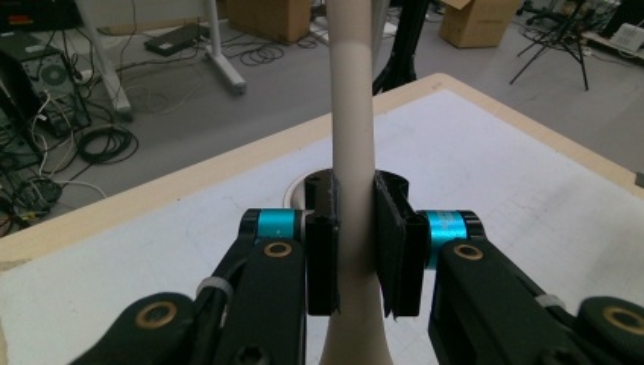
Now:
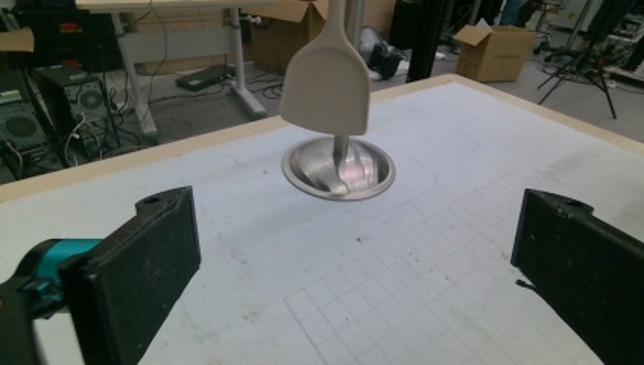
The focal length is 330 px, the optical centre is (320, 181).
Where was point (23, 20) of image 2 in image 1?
out of view
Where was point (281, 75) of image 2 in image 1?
[259, 38]
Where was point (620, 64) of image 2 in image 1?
[598, 30]
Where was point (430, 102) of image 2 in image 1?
[422, 118]
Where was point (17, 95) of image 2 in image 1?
out of view
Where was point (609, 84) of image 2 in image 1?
[585, 51]
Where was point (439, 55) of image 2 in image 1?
[423, 15]
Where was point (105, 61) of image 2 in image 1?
[61, 18]
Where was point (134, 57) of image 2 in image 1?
[96, 21]
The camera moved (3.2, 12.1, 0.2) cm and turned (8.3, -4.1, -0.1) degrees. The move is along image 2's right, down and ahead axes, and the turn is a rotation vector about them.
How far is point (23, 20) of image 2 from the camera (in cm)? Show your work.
Same point in image 1: out of view, so can't triangulate
Depth by eye ≈ 190.4 cm
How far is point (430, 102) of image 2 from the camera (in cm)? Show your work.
Same point in image 1: (422, 118)
Lens distortion: small
Corrected for the turn = (422, 118) rotated by (-8.3, 4.1, 0.1) degrees = (447, 166)
Shift in y = 166 − 102 = 64 px
Pixels from centre = 166 − 181 = -15 px
Depth = (focal length × move down − pixels from centre × move ahead) ÷ shift = (330 × 12.1 − (-15) × 0.2) ÷ 64 = (3993 − (-3)) ÷ 64 = 3996 ÷ 64 = 62.4 cm
